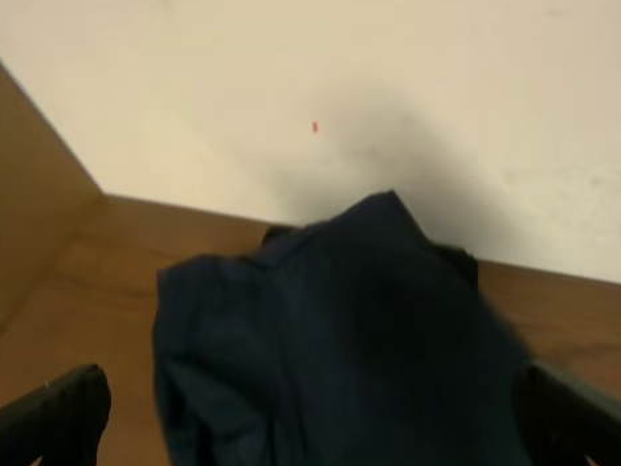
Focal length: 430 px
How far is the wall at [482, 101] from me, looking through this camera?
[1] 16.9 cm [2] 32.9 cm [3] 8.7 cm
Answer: [2]
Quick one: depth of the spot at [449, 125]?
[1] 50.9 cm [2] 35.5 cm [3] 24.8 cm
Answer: [2]
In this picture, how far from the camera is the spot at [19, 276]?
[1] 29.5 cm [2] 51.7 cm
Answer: [2]
